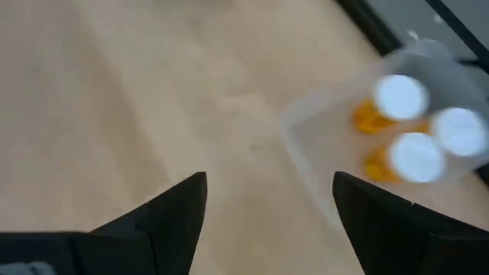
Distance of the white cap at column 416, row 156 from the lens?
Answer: around 8.4 in
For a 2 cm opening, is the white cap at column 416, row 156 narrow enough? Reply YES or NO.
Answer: NO
